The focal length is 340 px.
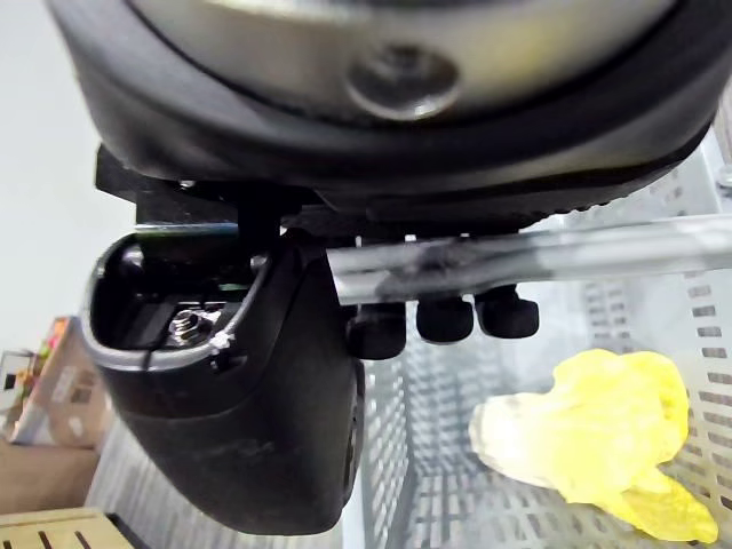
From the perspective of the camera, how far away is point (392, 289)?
0.098 metres

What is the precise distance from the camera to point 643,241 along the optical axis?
0.314 feet

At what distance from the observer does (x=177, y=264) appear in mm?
64

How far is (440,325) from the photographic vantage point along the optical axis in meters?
0.118

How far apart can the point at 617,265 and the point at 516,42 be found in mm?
81

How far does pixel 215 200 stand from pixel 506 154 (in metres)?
0.048

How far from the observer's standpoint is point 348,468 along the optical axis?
0.319 ft

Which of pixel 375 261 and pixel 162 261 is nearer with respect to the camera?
pixel 162 261

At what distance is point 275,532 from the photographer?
78mm

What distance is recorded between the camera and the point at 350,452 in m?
0.098

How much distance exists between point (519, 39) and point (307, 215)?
5.8cm

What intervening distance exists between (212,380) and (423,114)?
4.9 cm

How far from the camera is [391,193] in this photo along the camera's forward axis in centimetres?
5.7

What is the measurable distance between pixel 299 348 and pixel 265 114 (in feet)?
0.137

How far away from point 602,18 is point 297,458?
84 millimetres

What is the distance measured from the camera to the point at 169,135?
1.90 inches

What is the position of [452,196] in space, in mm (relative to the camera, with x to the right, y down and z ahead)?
(14, -15, 61)

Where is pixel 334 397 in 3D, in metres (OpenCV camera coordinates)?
(-0.010, 0.029, 0.086)

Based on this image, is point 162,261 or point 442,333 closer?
point 162,261

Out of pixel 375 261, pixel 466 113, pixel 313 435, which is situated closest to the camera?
pixel 466 113

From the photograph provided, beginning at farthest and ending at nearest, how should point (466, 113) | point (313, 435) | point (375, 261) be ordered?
point (375, 261)
point (313, 435)
point (466, 113)

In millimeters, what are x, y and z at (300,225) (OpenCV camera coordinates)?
(-19, -14, 89)

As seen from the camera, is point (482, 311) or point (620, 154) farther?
point (482, 311)
